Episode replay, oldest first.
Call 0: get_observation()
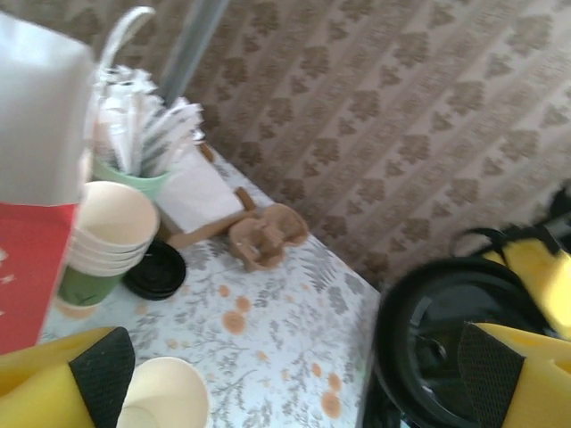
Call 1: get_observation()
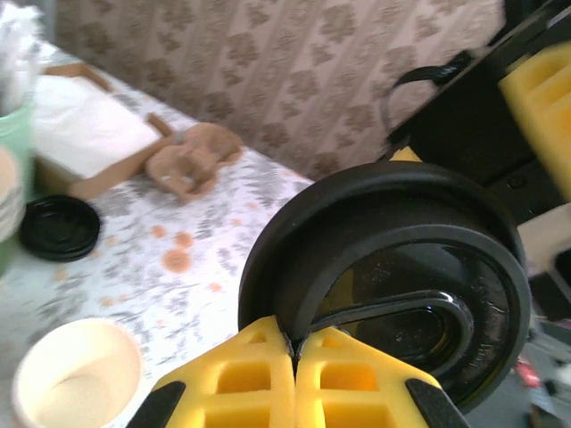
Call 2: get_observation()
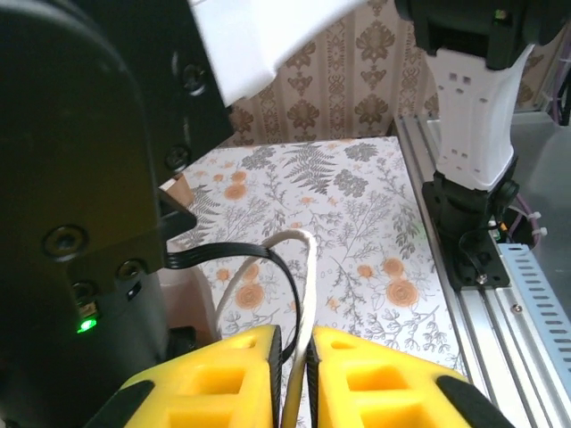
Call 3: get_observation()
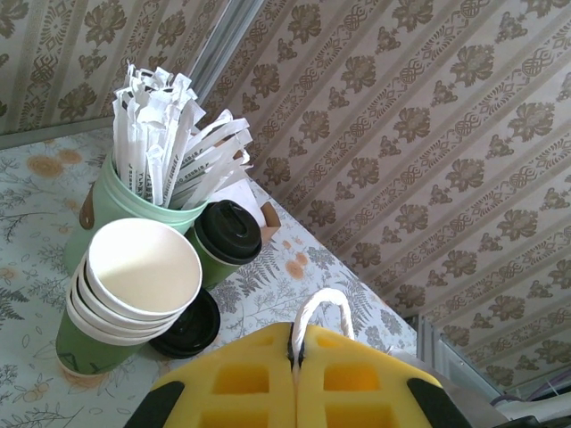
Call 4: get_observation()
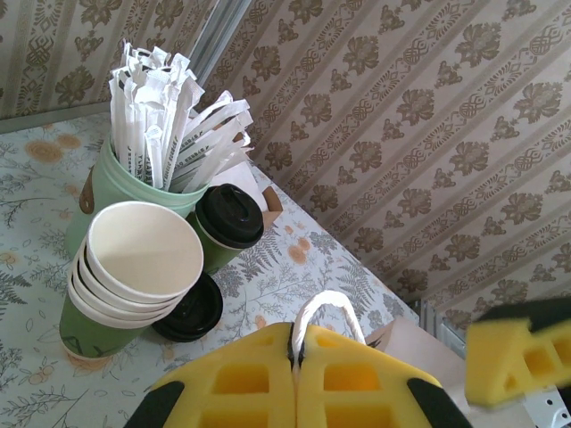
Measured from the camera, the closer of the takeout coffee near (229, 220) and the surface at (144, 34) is the takeout coffee near (229, 220).
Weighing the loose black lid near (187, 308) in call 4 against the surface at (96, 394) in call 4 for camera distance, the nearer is the surface at (96, 394) in call 4.
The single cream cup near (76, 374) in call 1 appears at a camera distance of three hundred fifty-one millimetres.
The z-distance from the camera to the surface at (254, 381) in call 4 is seventy-two millimetres.
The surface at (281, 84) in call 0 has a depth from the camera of seven hundred eighty-two millimetres.
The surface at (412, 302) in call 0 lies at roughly one hundred sixty-seven millimetres from the camera.
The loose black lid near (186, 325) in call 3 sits four hundred six millimetres from the camera.
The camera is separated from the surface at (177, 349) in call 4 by three hundred ninety-one millimetres.
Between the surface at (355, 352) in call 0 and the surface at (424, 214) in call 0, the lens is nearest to the surface at (355, 352) in call 0.
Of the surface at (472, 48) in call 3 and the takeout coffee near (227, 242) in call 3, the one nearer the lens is the takeout coffee near (227, 242) in call 3.
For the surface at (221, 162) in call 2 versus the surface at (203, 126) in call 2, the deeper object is the surface at (221, 162) in call 2.
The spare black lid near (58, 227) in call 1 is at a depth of four hundred twenty-seven millimetres.
